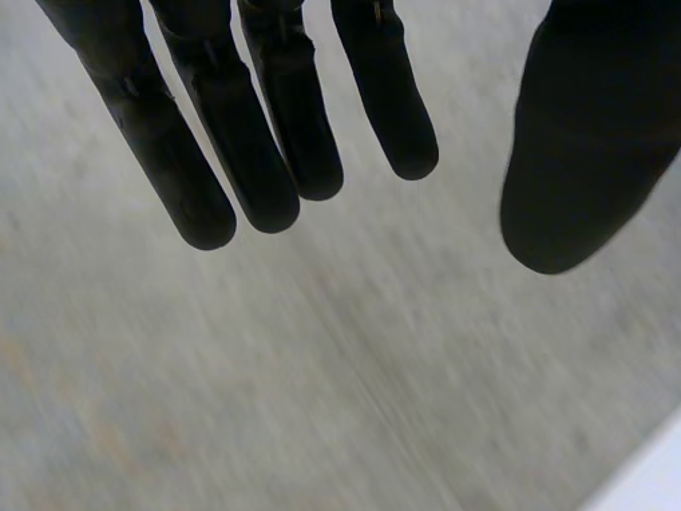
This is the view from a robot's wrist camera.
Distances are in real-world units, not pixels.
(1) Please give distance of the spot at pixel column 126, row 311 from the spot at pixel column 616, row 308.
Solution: Close to 28.5in.
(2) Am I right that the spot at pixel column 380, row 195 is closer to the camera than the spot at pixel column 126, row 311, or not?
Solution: No
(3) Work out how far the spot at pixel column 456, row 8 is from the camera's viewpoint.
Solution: I'd say 35.7in.
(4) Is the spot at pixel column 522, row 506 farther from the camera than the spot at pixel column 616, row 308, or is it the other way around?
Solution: The more distant is the spot at pixel column 616, row 308.
